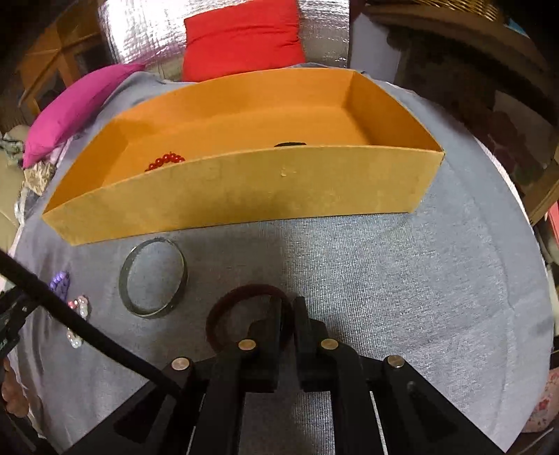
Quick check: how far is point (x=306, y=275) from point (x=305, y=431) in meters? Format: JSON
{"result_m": 0.097}

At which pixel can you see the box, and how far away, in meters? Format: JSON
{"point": [245, 189], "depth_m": 0.123}

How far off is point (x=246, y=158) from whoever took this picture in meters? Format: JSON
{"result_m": 0.103}

